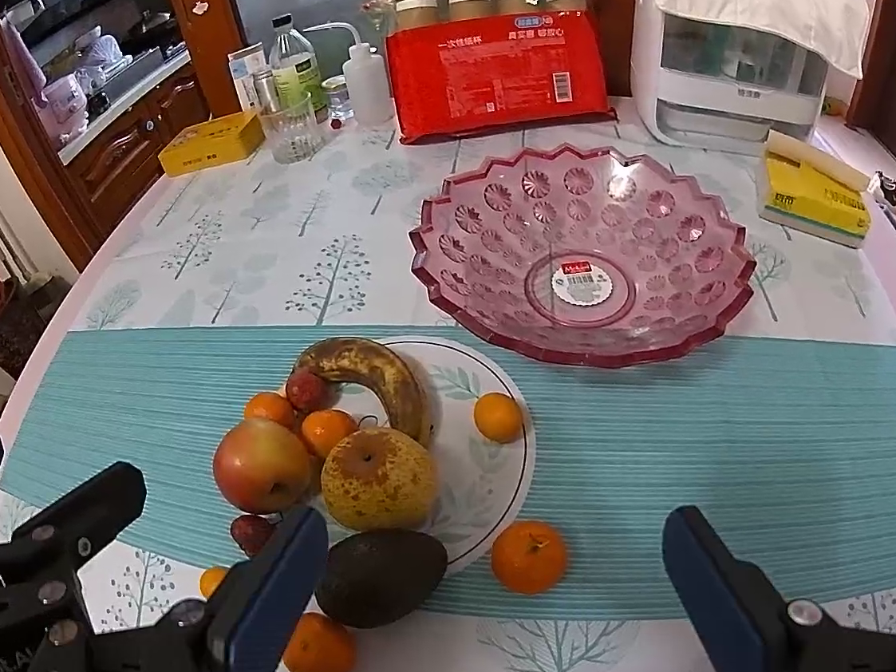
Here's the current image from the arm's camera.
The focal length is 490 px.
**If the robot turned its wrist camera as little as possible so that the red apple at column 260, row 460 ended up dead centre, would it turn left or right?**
left

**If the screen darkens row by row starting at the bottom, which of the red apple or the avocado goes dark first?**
the avocado

